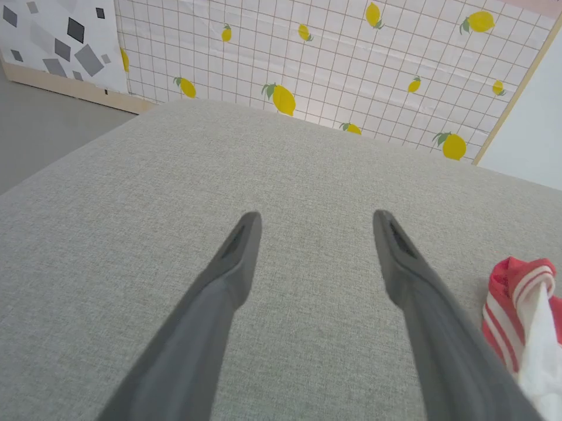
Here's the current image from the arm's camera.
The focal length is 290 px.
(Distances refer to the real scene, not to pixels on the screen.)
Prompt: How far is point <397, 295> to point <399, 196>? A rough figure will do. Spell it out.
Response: Twenty-five centimetres.

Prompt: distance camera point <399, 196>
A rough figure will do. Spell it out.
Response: Thirty centimetres.

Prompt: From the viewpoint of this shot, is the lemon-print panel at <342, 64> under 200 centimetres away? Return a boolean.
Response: True

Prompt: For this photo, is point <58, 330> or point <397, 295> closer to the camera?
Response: Point <397, 295>.

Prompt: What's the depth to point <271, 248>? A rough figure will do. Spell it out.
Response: Twenty-three centimetres.

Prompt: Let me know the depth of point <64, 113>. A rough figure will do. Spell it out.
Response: One hundred five centimetres.

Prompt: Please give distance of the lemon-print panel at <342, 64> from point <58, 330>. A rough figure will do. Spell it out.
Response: Eighty-seven centimetres.

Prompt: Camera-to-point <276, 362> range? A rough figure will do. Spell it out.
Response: Eighteen centimetres.

